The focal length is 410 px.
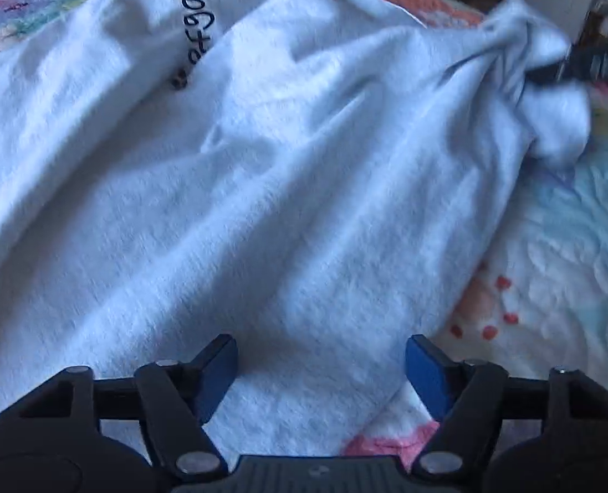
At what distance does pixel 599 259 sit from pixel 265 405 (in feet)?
0.618

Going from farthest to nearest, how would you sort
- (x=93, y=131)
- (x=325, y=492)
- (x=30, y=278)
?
1. (x=93, y=131)
2. (x=30, y=278)
3. (x=325, y=492)

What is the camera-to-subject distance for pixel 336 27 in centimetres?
23.2

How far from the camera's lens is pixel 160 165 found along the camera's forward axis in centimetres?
21.9

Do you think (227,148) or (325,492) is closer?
(325,492)

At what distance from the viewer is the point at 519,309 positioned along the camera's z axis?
172 millimetres

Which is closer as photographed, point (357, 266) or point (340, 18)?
point (357, 266)

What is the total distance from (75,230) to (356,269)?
141 mm

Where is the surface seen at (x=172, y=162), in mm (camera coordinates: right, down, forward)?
(-74, -47, 221)

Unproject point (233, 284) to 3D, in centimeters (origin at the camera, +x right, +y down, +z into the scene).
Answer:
(-2.9, 1.6, 16.8)

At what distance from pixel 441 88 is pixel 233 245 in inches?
5.51

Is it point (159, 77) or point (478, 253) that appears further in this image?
point (159, 77)

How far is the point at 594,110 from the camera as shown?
11.28 inches

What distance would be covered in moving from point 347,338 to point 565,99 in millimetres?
196

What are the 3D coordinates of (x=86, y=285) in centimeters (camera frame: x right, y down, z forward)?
(-10.1, 1.8, 17.2)

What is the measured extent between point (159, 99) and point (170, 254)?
0.132 meters

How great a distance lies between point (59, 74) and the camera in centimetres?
23.8

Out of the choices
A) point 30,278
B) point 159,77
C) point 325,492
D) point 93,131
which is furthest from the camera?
point 159,77

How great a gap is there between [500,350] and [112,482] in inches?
6.23

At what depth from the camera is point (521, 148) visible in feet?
0.689

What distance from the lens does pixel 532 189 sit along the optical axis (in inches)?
8.60

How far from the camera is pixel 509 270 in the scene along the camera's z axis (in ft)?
0.607

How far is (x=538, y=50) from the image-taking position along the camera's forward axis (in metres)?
0.205
